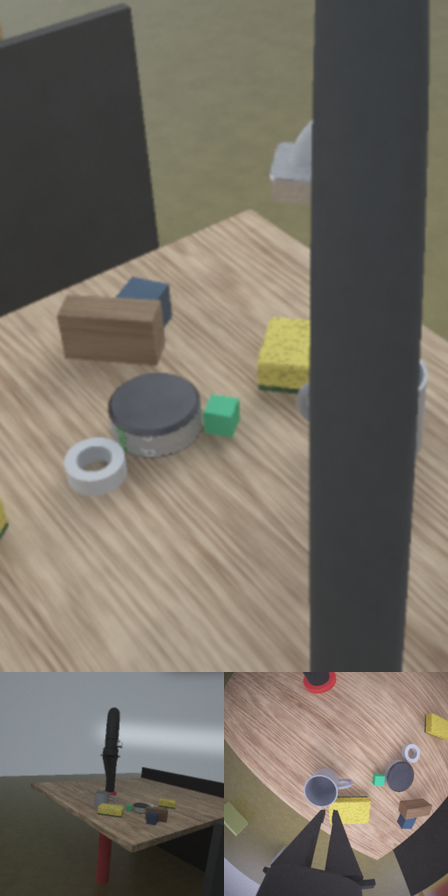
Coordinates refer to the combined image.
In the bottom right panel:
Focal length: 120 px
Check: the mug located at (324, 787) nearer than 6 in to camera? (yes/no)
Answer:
No
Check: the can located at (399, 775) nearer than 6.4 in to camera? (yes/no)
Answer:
No
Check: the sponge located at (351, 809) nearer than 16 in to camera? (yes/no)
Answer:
Yes
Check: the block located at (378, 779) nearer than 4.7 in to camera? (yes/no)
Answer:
No
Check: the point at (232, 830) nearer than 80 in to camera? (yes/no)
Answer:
Yes
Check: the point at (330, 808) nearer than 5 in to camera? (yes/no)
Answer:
No
